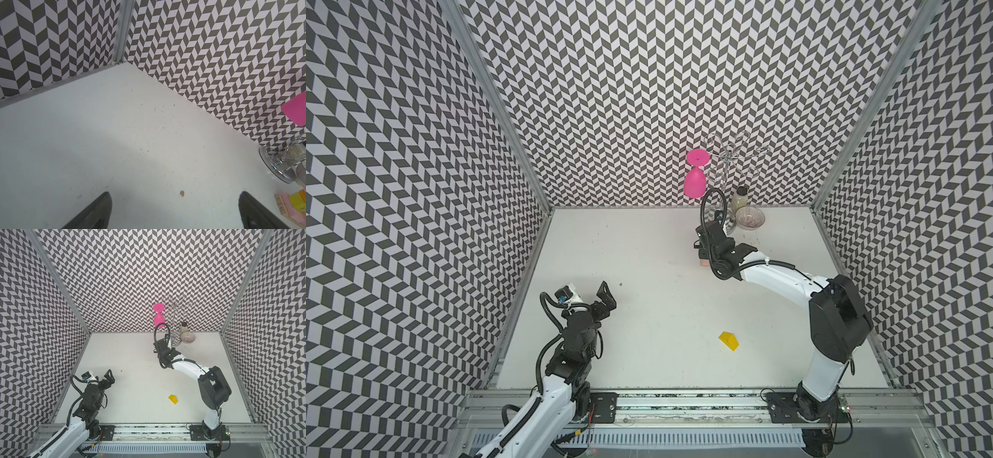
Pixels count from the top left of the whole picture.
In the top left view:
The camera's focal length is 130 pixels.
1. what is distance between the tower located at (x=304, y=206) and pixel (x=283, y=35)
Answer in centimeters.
47.3
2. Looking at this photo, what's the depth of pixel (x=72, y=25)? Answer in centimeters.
37.2
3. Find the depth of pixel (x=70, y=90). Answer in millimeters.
326
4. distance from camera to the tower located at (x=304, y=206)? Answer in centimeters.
24.9
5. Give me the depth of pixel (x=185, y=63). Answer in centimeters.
50.8
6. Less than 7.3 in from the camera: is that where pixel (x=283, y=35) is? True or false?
False
